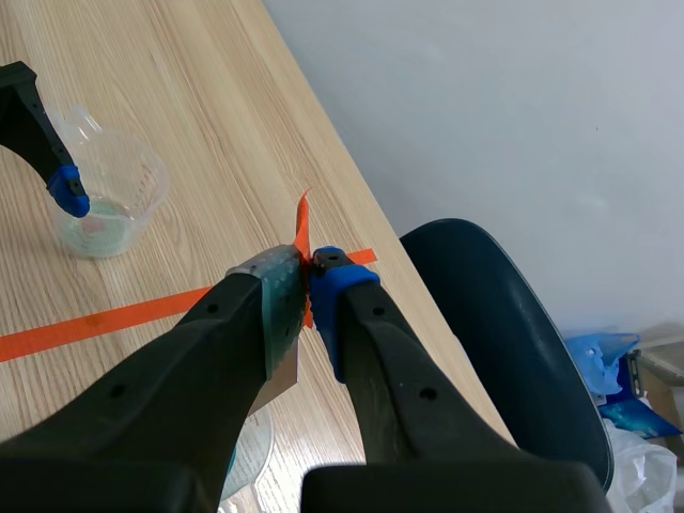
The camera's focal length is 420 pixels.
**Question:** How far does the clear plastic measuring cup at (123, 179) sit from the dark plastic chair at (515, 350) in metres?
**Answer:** 0.528

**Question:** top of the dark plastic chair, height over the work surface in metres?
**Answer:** 0.068

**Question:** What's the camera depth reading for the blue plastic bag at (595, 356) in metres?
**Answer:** 1.710

